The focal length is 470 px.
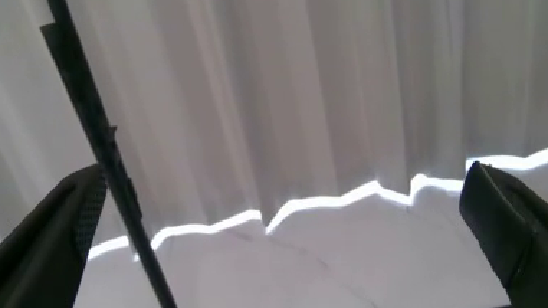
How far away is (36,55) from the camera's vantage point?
4.028 feet

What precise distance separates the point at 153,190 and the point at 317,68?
622mm

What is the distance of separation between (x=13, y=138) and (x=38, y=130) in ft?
0.278

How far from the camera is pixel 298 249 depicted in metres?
1.306

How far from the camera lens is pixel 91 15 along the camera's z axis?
1.218m

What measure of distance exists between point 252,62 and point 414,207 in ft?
2.063

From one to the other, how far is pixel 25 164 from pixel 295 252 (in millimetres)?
851

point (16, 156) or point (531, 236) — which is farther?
point (16, 156)

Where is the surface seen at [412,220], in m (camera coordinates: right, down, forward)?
(0.387, 0.190, 1.326)

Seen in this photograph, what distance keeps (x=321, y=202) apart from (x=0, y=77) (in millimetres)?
998

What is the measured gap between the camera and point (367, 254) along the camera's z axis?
48.52 inches

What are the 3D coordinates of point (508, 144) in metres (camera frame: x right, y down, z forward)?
(0.726, -0.026, 1.494)

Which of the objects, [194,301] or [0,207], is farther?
[0,207]

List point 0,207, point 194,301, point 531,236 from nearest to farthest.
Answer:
1. point 531,236
2. point 194,301
3. point 0,207

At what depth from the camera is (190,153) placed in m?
1.407

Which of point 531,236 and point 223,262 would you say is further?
point 223,262

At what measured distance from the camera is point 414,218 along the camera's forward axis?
1.338m

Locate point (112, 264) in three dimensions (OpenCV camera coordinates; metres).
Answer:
(-0.502, 0.344, 1.410)

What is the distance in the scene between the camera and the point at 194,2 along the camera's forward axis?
123.2 centimetres

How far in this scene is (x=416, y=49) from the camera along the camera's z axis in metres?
1.331

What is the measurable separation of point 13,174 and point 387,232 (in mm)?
1125

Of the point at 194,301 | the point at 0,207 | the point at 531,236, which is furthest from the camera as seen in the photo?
the point at 0,207

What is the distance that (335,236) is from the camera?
4.336 ft
